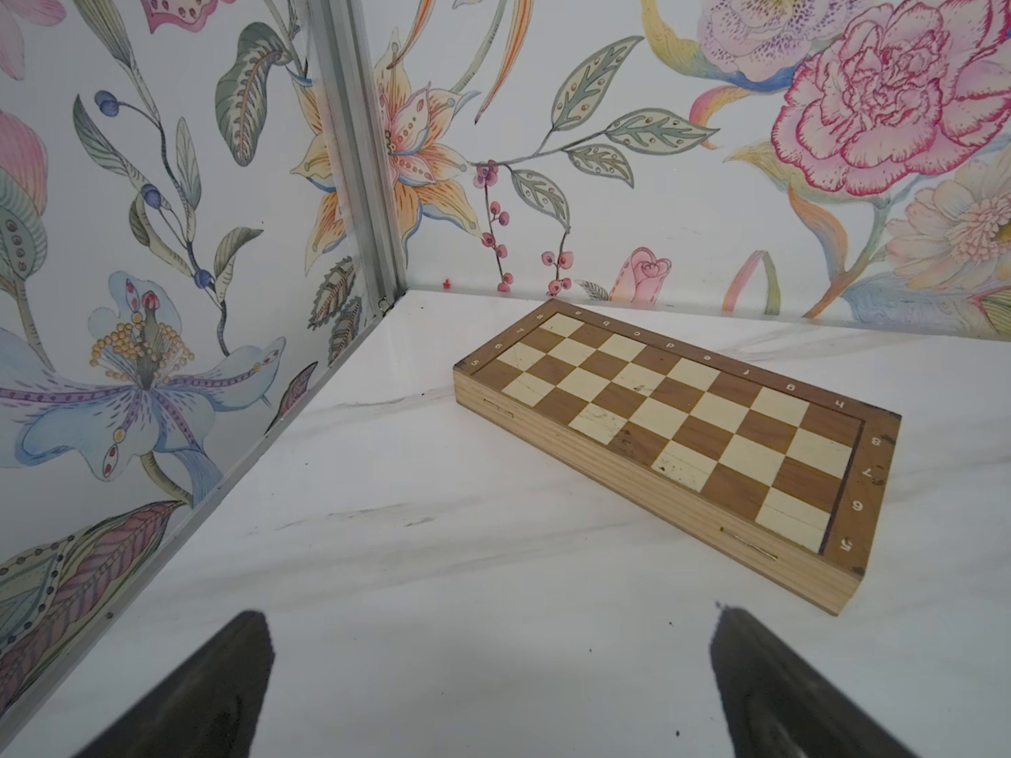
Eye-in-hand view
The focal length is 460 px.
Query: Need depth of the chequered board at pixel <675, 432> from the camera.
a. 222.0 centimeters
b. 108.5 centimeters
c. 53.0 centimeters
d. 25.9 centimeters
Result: d
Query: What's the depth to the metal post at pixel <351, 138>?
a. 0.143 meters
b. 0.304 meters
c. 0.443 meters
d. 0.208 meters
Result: c
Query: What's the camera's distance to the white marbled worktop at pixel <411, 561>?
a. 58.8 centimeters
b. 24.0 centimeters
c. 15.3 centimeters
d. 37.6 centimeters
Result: b
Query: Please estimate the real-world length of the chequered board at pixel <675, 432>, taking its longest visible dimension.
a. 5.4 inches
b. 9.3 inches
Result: b
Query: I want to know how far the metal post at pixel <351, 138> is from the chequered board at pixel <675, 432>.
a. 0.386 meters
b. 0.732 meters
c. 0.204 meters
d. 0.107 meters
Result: a
